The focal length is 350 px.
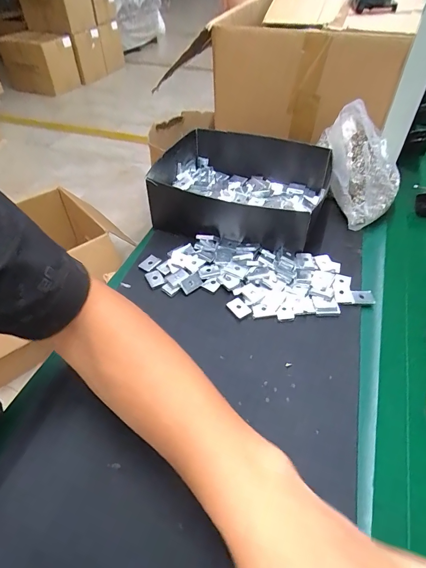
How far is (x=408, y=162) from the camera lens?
81.2 cm

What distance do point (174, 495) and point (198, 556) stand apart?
45 mm

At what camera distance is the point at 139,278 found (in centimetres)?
47.0

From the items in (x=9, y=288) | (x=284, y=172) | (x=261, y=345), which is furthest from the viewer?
(x=284, y=172)

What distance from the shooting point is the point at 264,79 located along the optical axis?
82.2 cm

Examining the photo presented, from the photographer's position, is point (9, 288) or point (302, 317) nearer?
point (9, 288)

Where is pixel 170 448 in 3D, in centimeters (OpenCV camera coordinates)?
(-3.0, 11.4, 24.3)

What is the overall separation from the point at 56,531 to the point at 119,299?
189mm

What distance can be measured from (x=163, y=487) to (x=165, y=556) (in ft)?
0.149

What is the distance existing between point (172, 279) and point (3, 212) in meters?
0.240

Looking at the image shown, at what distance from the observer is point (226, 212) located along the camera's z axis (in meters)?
0.455

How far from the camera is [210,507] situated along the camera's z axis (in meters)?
0.210

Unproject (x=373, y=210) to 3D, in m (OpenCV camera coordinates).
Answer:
(0.238, -0.110, 0.520)

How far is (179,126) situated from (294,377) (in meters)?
1.274

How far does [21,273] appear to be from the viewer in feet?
0.797

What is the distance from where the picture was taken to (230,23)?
0.735 meters

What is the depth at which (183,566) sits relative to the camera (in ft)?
0.851

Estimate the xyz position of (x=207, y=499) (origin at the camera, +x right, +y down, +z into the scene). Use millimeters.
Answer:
(-3, 131, 212)

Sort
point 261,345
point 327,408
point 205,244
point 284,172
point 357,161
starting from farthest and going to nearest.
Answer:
point 284,172 > point 357,161 > point 205,244 > point 261,345 > point 327,408

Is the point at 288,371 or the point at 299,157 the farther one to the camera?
the point at 299,157

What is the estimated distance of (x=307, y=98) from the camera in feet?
2.412

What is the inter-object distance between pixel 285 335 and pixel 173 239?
0.743 ft
